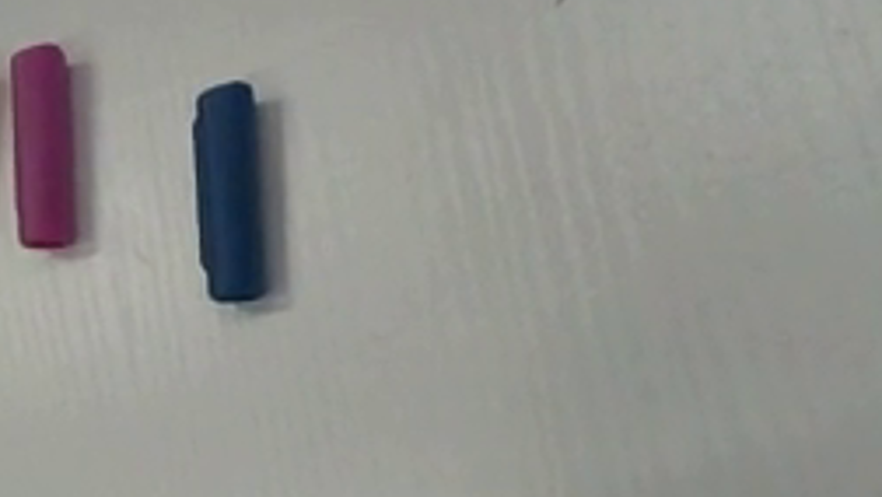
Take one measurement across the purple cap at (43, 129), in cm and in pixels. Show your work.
Physical size ≈ 4.2 cm
Endpoints: (41, 46), (48, 246)
Size in the image = √((48 − 41)² + (246 − 46)²) = 200 px
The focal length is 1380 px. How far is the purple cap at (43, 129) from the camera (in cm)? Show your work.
Distance = focal length × physical size / size in the image = 1380 × 4.2 / 200 = 29.0 cm
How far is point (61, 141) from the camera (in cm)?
28.9
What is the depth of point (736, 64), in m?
0.23
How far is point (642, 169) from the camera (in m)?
0.24
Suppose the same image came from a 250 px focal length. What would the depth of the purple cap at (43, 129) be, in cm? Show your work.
Distance = focal length × physical size / size in the image = 250 × 4.2 / 200 = 5.2 cm
